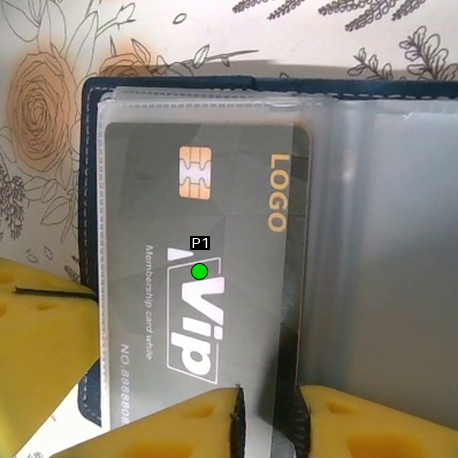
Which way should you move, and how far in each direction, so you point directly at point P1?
0.016 m to the left, then 0.023 m up.
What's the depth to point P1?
0.098 m.
